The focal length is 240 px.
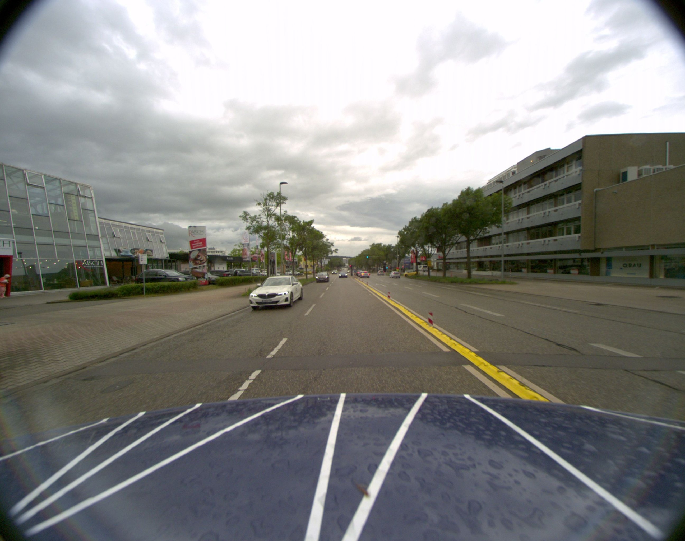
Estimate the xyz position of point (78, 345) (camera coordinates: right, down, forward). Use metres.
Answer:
(-6.34, 1.73, 5.76)

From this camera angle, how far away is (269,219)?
18.1 meters

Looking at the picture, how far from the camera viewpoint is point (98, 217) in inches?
978

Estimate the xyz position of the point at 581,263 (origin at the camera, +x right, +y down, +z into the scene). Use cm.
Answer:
(4332, -172, 4389)

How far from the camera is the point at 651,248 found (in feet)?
74.4

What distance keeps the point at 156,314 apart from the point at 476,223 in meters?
28.3

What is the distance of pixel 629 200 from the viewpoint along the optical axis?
24266 mm

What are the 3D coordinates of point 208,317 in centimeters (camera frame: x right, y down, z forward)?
(-536, 174, 953)

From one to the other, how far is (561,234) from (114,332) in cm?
4507

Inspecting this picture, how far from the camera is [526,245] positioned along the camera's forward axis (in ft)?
121

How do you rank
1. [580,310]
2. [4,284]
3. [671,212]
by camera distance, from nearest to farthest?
[580,310] → [4,284] → [671,212]

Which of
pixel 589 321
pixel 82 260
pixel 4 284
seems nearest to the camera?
pixel 589 321

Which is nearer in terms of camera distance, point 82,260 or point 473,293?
point 473,293

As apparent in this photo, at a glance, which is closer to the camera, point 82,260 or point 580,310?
point 580,310

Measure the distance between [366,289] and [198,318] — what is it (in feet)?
42.4

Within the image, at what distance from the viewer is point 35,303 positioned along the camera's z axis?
15.2 meters

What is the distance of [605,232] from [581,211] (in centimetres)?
327

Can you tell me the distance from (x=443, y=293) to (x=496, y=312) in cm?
751

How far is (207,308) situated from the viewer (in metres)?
11.4

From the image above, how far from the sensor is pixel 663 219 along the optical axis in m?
21.6

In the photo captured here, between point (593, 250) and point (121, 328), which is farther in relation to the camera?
point (593, 250)

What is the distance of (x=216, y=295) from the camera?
16280mm

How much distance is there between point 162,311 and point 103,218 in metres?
29.0
